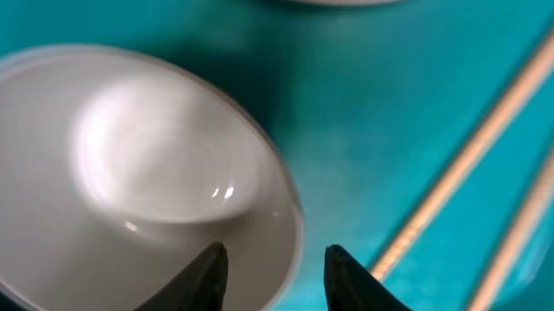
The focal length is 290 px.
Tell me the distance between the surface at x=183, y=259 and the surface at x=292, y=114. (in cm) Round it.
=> My estimate is 9 centimetres.
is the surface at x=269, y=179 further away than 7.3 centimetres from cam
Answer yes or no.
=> Yes.
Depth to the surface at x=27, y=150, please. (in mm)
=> The camera is 114 millimetres from the surface at x=27, y=150.
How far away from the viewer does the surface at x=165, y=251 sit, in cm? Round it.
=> Looks like 15 centimetres.
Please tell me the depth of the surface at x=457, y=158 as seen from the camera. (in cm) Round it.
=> It's about 13 centimetres away.
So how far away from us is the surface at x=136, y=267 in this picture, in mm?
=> It's 141 millimetres away.
